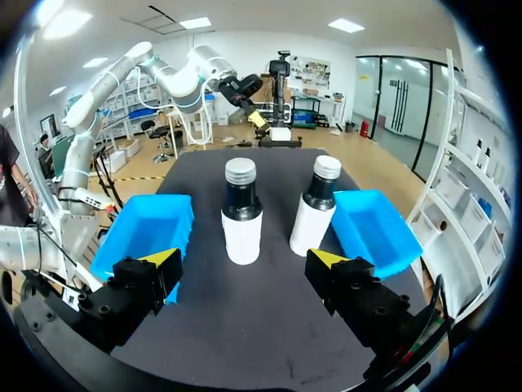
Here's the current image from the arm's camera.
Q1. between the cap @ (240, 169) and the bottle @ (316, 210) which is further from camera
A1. The bottle

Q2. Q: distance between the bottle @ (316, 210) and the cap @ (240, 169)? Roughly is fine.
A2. 0.13 m

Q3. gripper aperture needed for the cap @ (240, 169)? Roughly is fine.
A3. 0.04 m

